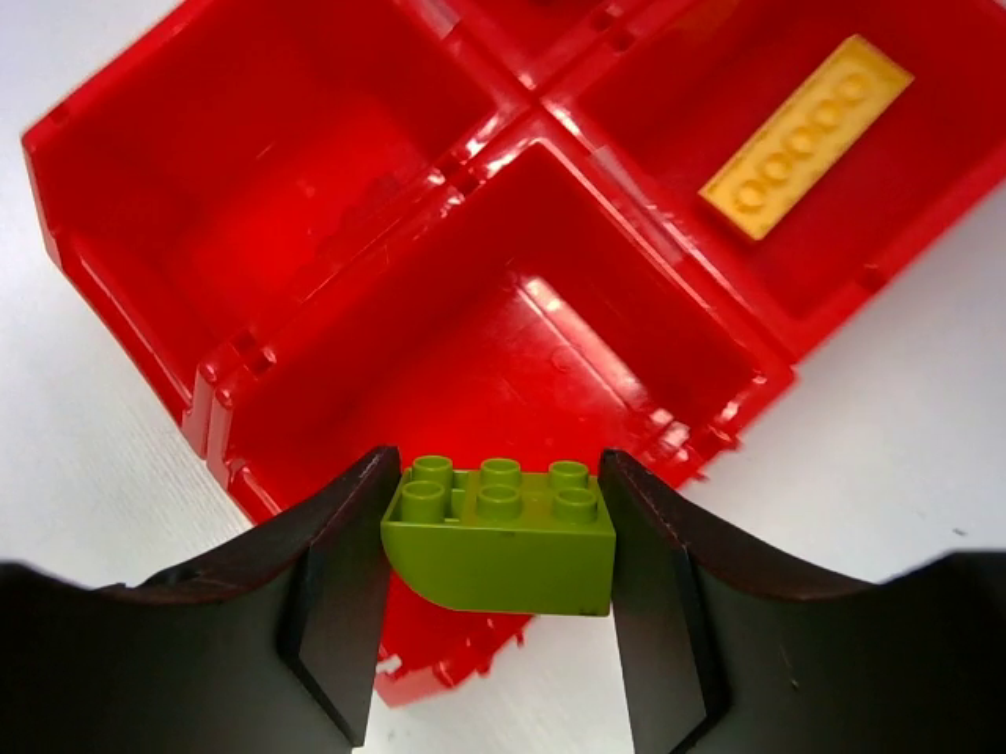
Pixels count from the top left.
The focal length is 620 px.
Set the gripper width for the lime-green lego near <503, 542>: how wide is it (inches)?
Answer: 1.8 inches
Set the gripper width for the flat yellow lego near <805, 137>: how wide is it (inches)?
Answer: 1.3 inches
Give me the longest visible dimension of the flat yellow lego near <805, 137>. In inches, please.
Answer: 3.9 inches
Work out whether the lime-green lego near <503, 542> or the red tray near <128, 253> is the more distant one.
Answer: the red tray
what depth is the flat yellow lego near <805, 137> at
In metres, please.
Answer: 0.258 metres
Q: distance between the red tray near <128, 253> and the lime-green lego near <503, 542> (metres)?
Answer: 0.235 metres
